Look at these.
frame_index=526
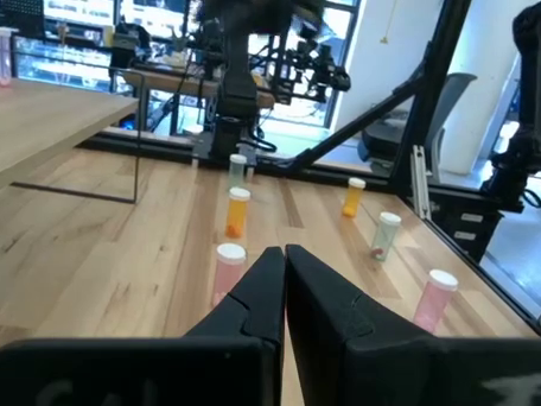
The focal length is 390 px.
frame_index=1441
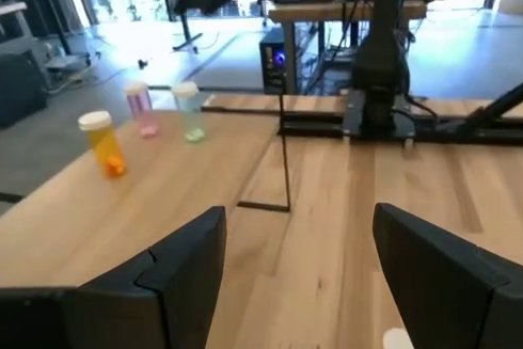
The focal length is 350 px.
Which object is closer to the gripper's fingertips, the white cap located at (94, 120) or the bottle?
white cap

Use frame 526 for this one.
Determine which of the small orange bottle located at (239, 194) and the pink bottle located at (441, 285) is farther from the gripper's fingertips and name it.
small orange bottle

